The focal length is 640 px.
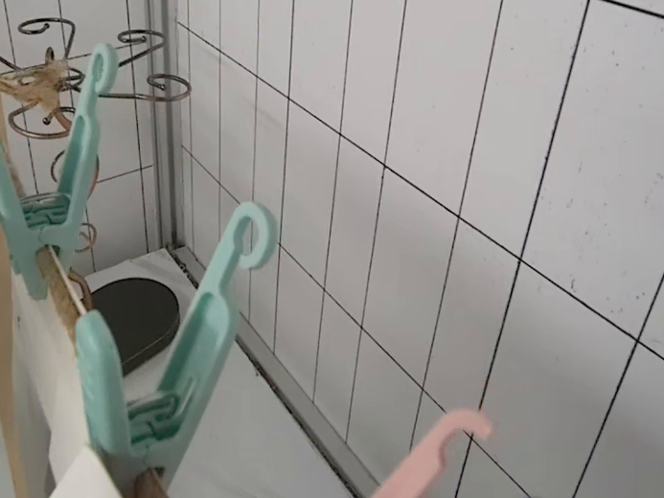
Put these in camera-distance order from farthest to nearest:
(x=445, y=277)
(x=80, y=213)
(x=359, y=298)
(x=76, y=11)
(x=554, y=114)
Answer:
1. (x=76, y=11)
2. (x=359, y=298)
3. (x=445, y=277)
4. (x=554, y=114)
5. (x=80, y=213)

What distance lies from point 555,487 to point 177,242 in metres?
0.604

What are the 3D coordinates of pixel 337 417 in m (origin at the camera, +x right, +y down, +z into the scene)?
(0.000, 0.158, 0.697)

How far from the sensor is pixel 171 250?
90.1cm

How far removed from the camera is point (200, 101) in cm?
75.4

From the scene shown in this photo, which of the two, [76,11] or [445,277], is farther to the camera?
[76,11]

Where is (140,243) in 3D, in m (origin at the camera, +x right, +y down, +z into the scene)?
(-0.280, -0.009, 0.901)

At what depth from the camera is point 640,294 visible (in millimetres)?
374

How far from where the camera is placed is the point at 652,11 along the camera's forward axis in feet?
1.041

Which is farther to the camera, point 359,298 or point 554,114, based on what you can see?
point 359,298

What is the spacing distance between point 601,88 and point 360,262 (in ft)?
0.900

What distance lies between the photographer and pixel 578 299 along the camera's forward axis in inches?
16.12

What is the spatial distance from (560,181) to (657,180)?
55 millimetres

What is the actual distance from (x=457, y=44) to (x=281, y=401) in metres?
0.417

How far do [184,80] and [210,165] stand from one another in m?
0.103

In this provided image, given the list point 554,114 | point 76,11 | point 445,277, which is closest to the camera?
point 554,114

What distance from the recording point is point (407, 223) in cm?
51.3

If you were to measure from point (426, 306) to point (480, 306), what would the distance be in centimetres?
5.6

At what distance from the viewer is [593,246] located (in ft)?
1.271

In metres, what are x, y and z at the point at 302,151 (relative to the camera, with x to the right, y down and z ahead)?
(-0.032, -0.088, 0.605)

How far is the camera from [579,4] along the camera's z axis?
34.5 cm

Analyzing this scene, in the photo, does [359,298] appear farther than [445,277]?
Yes

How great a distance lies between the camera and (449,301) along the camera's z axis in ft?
1.647
